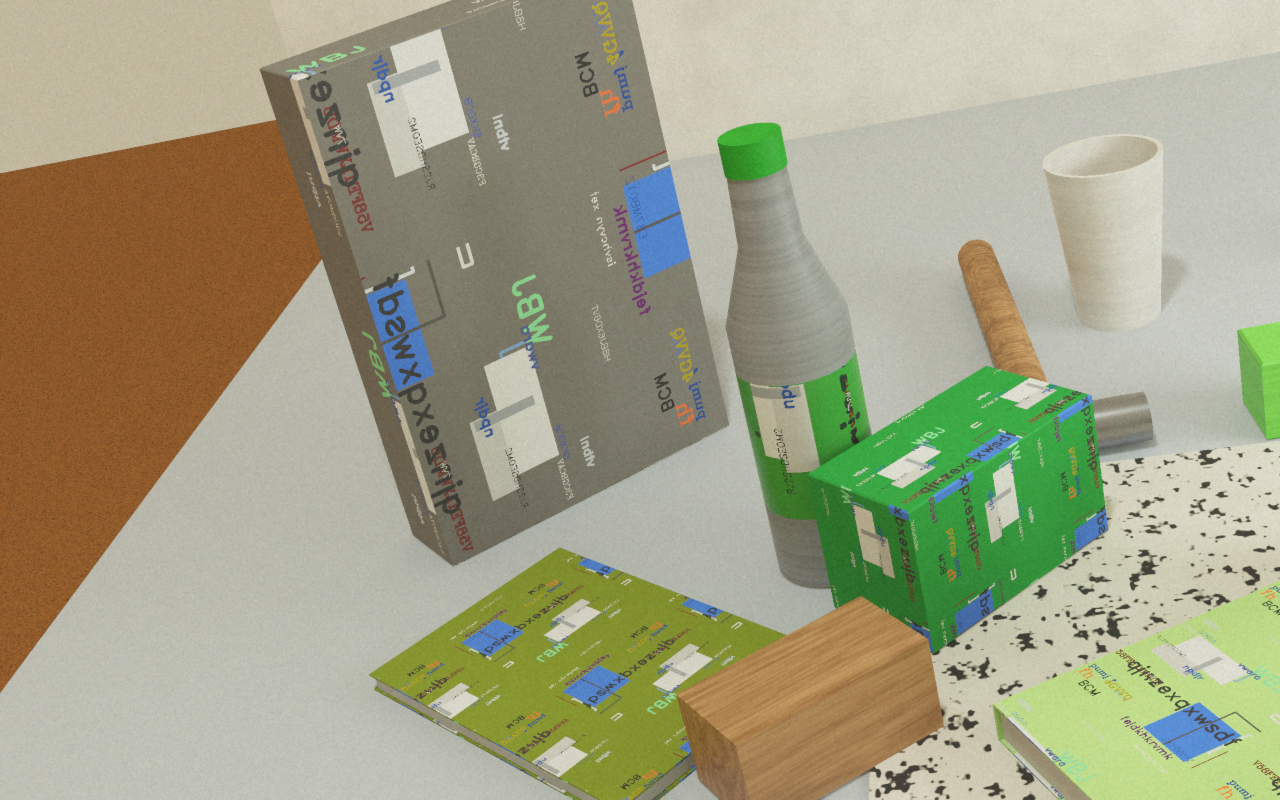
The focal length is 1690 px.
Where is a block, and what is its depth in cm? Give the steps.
Pixel: (813, 707)
Endpoints: (697, 772), (929, 649)
Size in the image = √((929 - 697)² + (772 - 649)²) = 263 px
Actual size ≈ 11.3 cm
Depth = focal length × actual size / size in the image = 1690 × 11.3 / 263 = 72.6 cm
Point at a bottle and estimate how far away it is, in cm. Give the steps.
Pixel: (787, 347)
Endpoints: (734, 367), (853, 341)
Size in the image = √((853 - 734)² + (367 - 341)²) = 122 px
Actual size ≈ 5.8 cm
Depth = focal length × actual size / size in the image = 1690 × 5.8 / 122 = 80.3 cm
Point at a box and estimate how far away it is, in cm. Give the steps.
Pixel: (502, 255)
Endpoints: (342, 319), (679, 208)
Size in the image = √((679 - 342)² + (319 - 208)²) = 355 px
Actual size ≈ 20.3 cm
Depth = focal length × actual size / size in the image = 1690 × 20.3 / 355 = 96.6 cm
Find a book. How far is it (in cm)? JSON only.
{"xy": [574, 676], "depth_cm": 81.6}
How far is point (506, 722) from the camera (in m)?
0.795
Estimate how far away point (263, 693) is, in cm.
88.5
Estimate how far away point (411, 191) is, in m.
0.884
